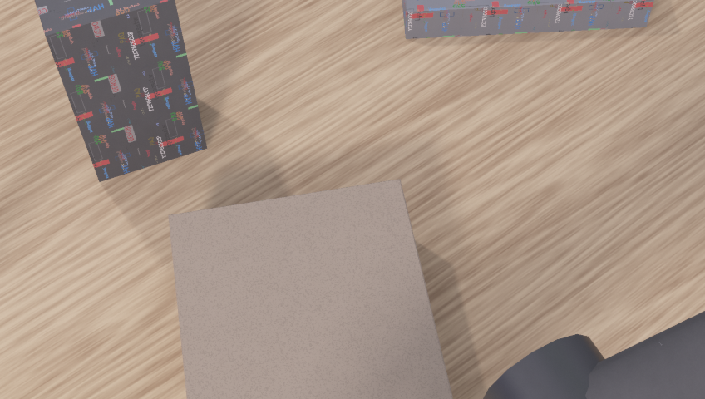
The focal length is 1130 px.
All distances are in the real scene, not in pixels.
- point-to-point distance the spot at pixel <81, 92>–the spot at pixel <322, 165>: 19 cm
- distance the spot at pixel <451, 90> to the spot at pixel <370, 361>: 28 cm
- depth to the spot at pixel <411, 164>: 86 cm
- range the spot at pixel <682, 325> to the spot at pixel <440, 353>: 27 cm
